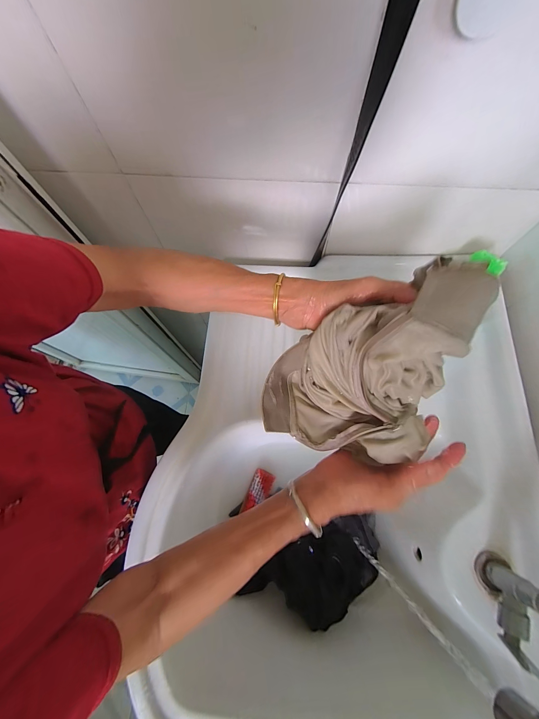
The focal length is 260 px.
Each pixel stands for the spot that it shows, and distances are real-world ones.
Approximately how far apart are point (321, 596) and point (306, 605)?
0.099ft

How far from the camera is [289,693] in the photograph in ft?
1.16

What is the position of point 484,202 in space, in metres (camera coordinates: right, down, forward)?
(0.319, -0.233, 0.392)

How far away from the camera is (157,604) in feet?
0.80

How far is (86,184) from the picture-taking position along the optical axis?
16.92 inches

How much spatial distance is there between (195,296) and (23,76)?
13.08 inches

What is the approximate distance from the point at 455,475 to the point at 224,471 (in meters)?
0.43

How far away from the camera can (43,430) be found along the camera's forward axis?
227 millimetres

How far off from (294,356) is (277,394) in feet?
0.17

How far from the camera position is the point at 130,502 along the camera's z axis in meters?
0.38

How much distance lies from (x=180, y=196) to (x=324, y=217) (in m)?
0.24

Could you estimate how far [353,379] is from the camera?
25.7cm

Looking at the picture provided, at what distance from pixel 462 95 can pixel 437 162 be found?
73mm

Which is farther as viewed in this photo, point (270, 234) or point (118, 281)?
point (270, 234)

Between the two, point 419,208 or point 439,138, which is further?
point 419,208

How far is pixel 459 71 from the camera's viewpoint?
0.26m

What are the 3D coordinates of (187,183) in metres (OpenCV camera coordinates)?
(-0.128, -0.273, 0.410)

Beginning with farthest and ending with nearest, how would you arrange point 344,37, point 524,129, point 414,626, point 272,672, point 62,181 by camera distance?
1. point 414,626
2. point 62,181
3. point 272,672
4. point 524,129
5. point 344,37

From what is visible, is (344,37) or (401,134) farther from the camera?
(401,134)

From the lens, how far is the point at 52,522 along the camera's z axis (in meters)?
0.22

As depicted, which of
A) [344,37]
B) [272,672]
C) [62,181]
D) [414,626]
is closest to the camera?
[344,37]

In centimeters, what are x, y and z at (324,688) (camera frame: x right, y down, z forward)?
(7.4, 44.8, 36.0)

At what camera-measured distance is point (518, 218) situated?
1.346 feet
